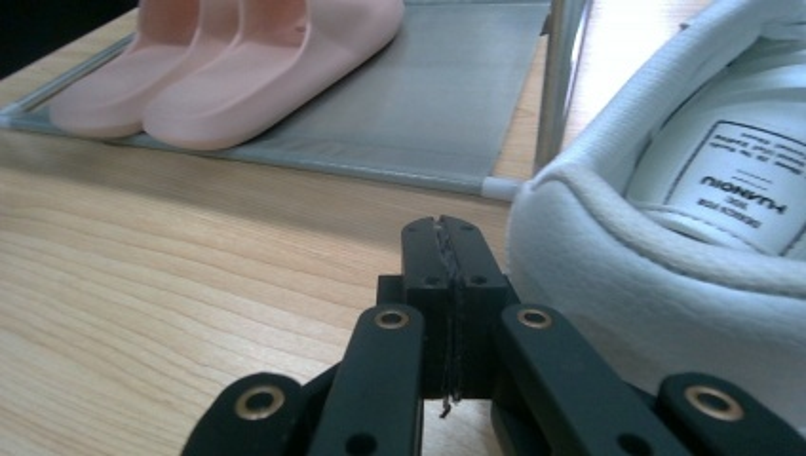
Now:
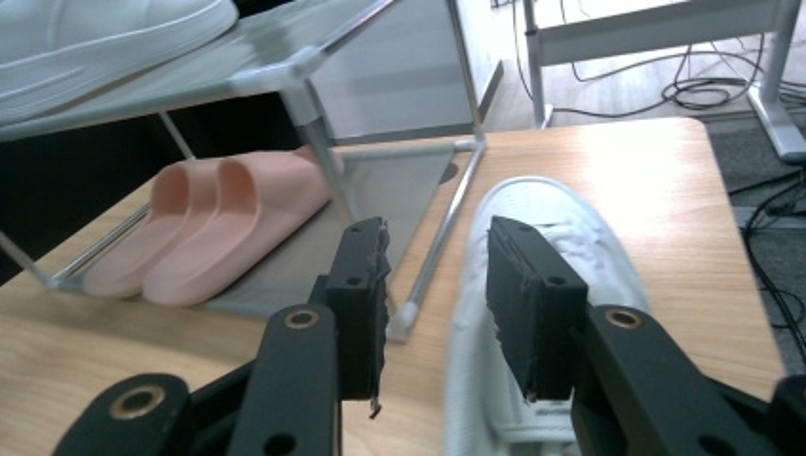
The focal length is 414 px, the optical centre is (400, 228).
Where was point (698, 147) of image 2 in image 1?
out of view
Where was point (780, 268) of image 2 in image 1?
hidden
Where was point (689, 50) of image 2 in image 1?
out of view
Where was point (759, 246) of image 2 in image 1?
hidden
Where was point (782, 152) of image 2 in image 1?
out of view
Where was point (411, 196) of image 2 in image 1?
[506, 45]
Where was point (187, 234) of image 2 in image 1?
[197, 64]
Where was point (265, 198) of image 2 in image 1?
[316, 17]
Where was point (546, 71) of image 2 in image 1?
out of view
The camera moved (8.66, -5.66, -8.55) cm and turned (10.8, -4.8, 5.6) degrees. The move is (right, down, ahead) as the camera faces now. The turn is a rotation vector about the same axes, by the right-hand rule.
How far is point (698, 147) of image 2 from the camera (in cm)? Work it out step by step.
Same point in image 1: out of view, so can't triangulate
Depth ≈ 35.2 cm
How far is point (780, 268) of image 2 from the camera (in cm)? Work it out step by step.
Same point in image 1: hidden, so can't triangulate
Depth ≈ 92.5 cm
